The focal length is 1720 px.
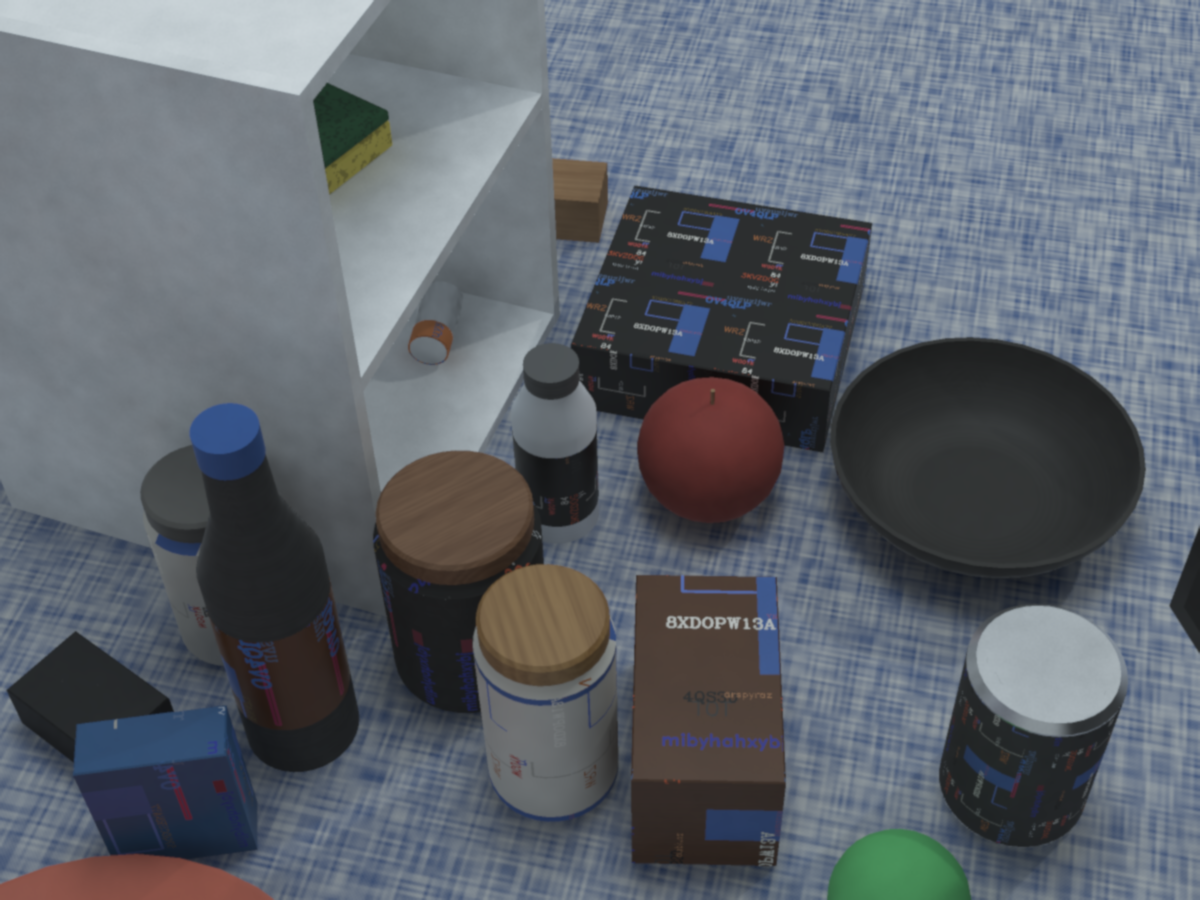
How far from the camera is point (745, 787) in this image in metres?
0.797

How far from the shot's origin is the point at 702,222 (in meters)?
1.095

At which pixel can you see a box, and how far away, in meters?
[724,306], 1.043 meters

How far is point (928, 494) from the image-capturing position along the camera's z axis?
1.006m

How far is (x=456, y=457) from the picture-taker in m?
0.869

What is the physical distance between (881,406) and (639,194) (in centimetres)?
21.8

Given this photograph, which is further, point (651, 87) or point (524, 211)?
point (651, 87)

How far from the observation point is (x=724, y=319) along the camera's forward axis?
103.5cm

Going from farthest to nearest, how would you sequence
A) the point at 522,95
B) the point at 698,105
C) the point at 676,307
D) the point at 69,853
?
1. the point at 698,105
2. the point at 676,307
3. the point at 522,95
4. the point at 69,853

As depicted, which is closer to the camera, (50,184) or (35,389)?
(50,184)

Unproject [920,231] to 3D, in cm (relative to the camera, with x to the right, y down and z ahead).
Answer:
(21.8, -14.9, 116.9)

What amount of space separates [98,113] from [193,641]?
30.6 centimetres

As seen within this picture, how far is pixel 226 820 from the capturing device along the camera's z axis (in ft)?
2.749

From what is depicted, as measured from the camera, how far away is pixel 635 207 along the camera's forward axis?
1.106 m

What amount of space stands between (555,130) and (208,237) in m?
0.513

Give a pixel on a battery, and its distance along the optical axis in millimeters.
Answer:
(435, 323), 1067 millimeters

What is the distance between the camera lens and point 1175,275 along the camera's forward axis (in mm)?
1135

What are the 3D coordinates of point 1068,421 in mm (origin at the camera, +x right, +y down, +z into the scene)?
(279, -17, 1022)

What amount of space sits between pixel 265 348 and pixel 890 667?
0.374 m
